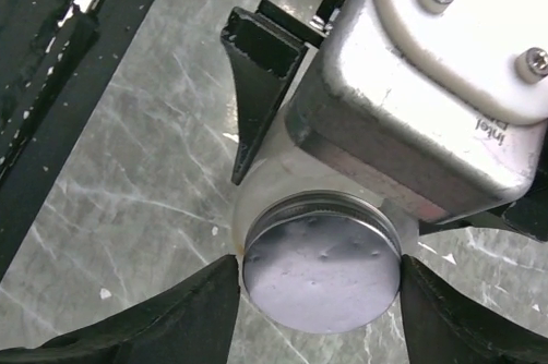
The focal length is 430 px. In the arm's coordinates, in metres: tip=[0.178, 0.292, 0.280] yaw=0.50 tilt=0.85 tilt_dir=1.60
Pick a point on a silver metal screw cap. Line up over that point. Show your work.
Silver metal screw cap: pixel (322, 254)
Going straight down, the gripper lands at: (317, 266)
Error right in the image ~ -0.003 m
Error up in the image ~ 0.007 m
Image right, in the arm's axes = (cos(yaw), sin(yaw)) = (cos(0.50), sin(0.50)) = (0.878, 0.479)
Image up, in the arm's axes = (-sin(yaw), cos(yaw)) = (-0.479, 0.878)
Move = error right * image right + error up * image up = -0.003 * (0.878, 0.479) + 0.007 * (-0.479, 0.878) = (-0.006, 0.005) m
Goal = tip + move = (0.178, 0.292) + (-0.006, 0.005) = (0.172, 0.297) m
Length of the move = sqrt((-0.006)**2 + 0.005**2) = 0.008 m
Lined up already (within 0.02 m)? 0.008 < 0.02, so yes
